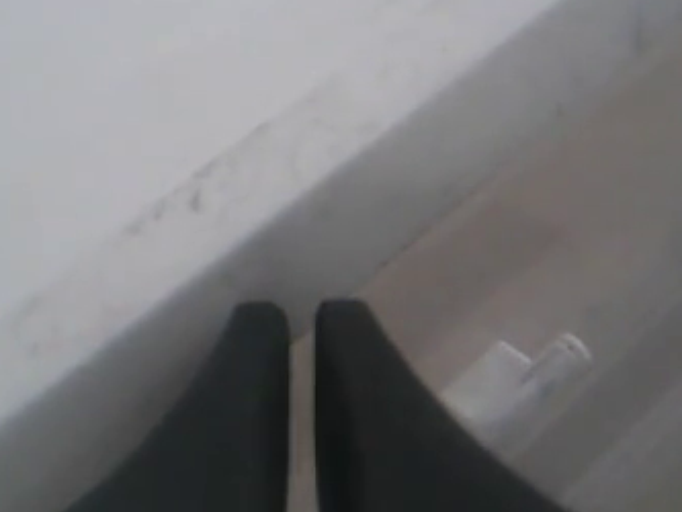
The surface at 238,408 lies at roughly 9.0 centimeters from the camera.
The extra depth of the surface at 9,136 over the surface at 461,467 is 10.4 centimeters.
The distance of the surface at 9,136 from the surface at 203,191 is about 7.3 centimeters.
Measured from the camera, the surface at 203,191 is 12.8 centimeters away.
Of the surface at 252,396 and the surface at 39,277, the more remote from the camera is the surface at 39,277.
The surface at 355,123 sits 12.9 centimeters from the camera.
